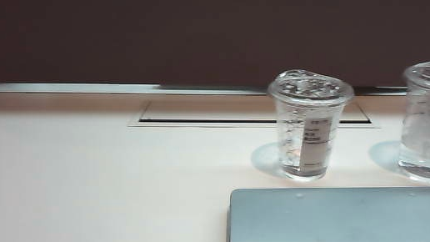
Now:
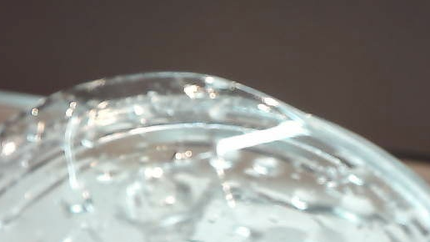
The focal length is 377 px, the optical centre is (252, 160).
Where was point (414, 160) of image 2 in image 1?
hidden
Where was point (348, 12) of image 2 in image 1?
out of view
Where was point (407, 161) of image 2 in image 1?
hidden
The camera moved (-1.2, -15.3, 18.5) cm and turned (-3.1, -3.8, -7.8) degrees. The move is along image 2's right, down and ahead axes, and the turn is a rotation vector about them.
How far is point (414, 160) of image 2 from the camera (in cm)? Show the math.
In image 1: hidden, so can't triangulate
Depth ≈ 53.1 cm
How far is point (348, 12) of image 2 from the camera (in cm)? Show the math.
In image 1: out of view, so can't triangulate
Depth ≈ 42.1 cm
